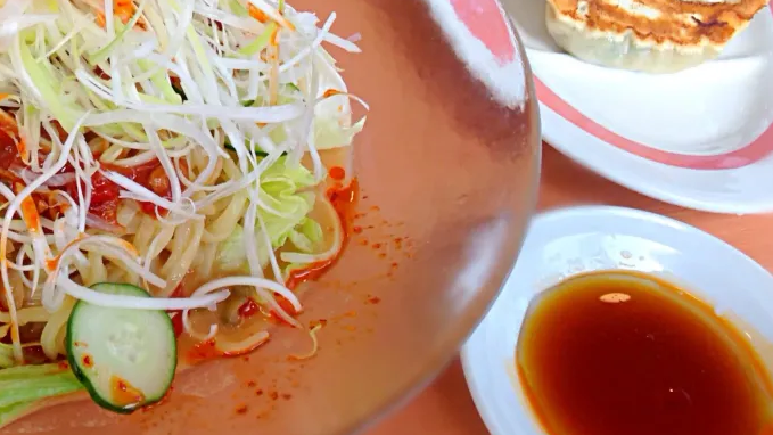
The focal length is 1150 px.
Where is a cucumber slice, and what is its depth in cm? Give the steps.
Location: (121, 351)
Opposite edges: (91, 287), (151, 402)
Span in pixels = √((151 − 91)² + (402 − 287)²) = 130 px
Physical span ≈ 3.4 cm
Distance = focal length × physical span ÷ span in pixels = 1150 × 3.4 ÷ 130 = 30.1 cm
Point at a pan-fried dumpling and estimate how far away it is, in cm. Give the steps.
Location: (638, 18)
Opposite edges: (549, 7), (742, 30)
Span in pixels = √((742 − 549)² + (30 − 7)²) = 194 px
Physical span ≈ 7.5 cm
Distance = focal length × physical span ÷ span in pixels = 1150 × 7.5 ÷ 194 = 44.5 cm
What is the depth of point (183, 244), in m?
0.334
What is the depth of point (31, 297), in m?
0.322
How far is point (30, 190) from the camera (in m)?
0.309
